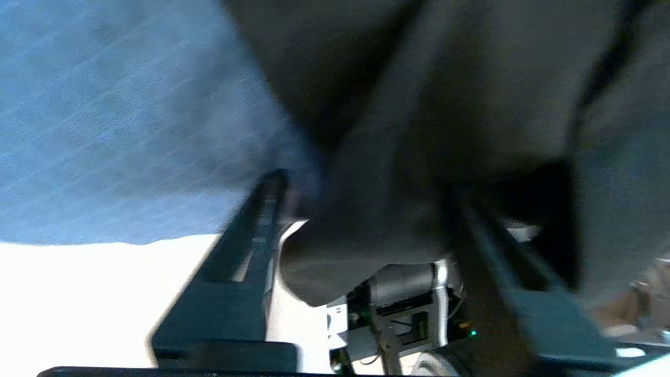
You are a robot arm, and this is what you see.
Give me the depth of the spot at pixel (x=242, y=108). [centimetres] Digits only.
9.1
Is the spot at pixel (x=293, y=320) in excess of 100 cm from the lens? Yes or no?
No
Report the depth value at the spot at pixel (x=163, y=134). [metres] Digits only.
0.091
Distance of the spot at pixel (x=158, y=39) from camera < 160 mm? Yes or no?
Yes
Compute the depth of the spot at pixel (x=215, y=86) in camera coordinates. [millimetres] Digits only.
82
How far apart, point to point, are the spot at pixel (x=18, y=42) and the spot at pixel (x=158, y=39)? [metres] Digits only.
0.026
